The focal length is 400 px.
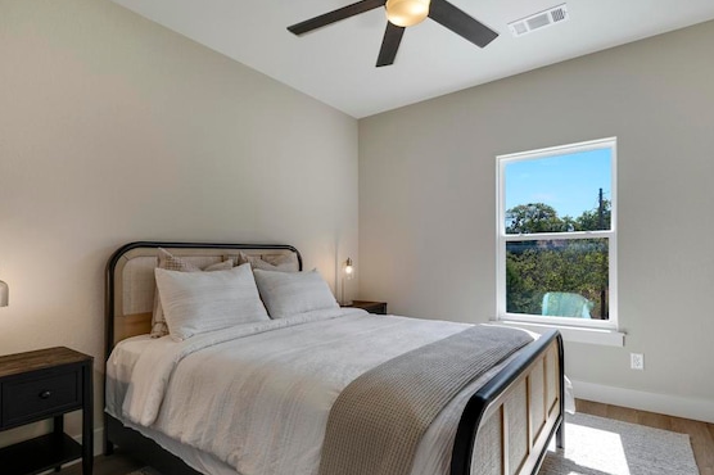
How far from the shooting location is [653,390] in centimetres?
303

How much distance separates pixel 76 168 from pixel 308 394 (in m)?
2.05

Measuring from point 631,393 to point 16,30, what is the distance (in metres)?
4.73

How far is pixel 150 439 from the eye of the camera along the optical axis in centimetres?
208

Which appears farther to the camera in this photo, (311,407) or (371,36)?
(371,36)

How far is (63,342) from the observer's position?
235 centimetres

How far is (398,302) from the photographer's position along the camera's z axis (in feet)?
14.5

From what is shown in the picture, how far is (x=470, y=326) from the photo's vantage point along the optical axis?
2.64m

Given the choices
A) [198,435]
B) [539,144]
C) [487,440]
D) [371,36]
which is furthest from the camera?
[539,144]

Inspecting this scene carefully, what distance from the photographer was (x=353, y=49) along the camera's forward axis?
3.23 metres

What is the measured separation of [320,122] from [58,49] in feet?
7.67

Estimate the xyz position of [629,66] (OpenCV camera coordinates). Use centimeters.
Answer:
(213, -134, 317)

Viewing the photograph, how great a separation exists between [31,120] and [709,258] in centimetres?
444

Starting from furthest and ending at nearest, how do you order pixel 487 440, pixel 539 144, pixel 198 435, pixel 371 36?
pixel 539 144 → pixel 371 36 → pixel 198 435 → pixel 487 440

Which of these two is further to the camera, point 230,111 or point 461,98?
point 461,98

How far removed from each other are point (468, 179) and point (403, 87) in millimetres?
1090

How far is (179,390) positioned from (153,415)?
20 cm

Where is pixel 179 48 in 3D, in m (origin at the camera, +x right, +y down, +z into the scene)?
(-1.31, -1.40, 3.01)

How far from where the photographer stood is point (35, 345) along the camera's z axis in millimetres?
2239

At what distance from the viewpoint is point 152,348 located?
7.23ft

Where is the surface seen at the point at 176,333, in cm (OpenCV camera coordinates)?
(-101, 53, 224)

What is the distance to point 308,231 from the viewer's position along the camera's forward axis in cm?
410
